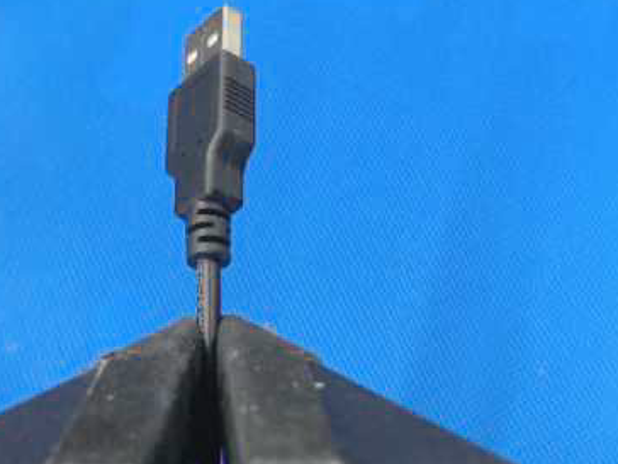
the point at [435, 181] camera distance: 28.3 cm.
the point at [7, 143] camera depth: 28.2 cm.
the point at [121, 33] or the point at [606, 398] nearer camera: The point at [606, 398].
